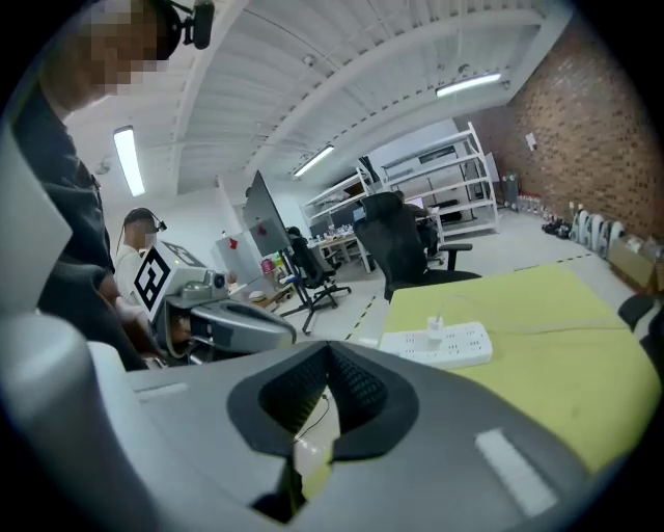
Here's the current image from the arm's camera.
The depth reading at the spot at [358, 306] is 1.9 metres.
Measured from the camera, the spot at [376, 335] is 1.3 metres away.
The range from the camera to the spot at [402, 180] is 2.7 metres.
